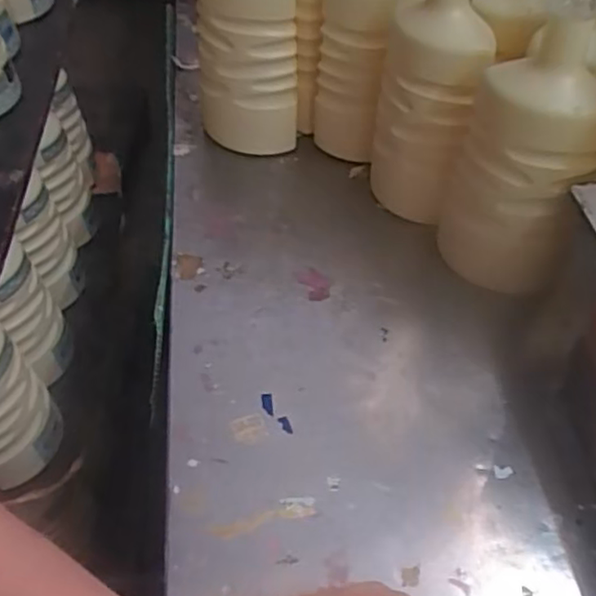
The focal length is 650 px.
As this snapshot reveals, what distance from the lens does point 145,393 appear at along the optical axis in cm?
102.0

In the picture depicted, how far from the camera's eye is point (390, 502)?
42.1cm

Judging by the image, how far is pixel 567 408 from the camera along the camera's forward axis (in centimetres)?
47.0

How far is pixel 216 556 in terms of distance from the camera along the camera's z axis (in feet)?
1.292

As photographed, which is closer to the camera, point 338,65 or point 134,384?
point 338,65

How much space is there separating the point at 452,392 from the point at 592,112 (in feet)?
0.722

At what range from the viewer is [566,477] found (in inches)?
17.05

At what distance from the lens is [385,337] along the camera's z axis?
51.9 centimetres

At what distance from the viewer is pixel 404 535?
0.405 meters

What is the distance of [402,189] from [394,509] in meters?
0.303

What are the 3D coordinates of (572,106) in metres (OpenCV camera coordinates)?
(0.185, -0.128, 0.427)

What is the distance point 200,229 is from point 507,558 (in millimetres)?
367

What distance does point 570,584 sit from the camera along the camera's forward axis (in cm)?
38.5

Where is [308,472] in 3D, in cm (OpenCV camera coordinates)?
(0.8, 11.6, 43.2)

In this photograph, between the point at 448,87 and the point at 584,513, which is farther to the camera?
the point at 448,87

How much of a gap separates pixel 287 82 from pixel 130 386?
583 millimetres

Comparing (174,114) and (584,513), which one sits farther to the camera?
(174,114)

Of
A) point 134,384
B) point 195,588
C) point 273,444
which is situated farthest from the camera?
point 134,384

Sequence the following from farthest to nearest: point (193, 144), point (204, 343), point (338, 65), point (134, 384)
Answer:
point (134, 384), point (193, 144), point (338, 65), point (204, 343)

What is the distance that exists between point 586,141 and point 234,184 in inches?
12.95

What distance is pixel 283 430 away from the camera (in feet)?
1.493

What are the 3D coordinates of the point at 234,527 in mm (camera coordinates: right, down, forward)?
(-39, 144, 407)

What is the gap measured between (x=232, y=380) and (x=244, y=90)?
0.280 m
